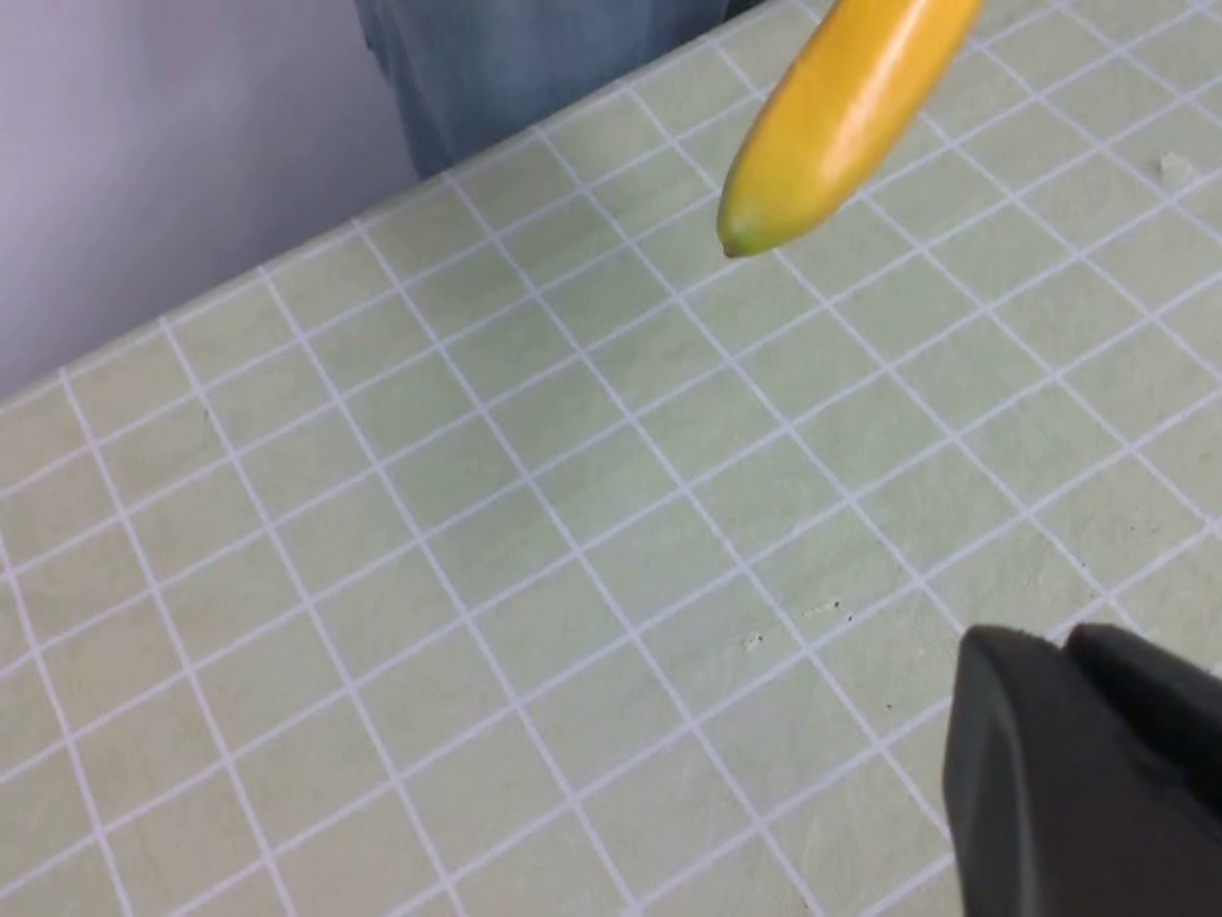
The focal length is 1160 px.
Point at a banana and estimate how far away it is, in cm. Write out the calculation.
Pixel: (875, 56)
Opposite edges: (783, 77), (887, 152)
Apparent size = √((887 − 783)² + (152 − 77)²) = 128 px
Actual size ≈ 3.1 cm
Distance from the camera = focal length × actual size / apparent size = 1160 × 3.1 / 128 = 28.1 cm
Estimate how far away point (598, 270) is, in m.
0.503
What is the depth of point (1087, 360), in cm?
44.8
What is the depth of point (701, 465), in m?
0.447
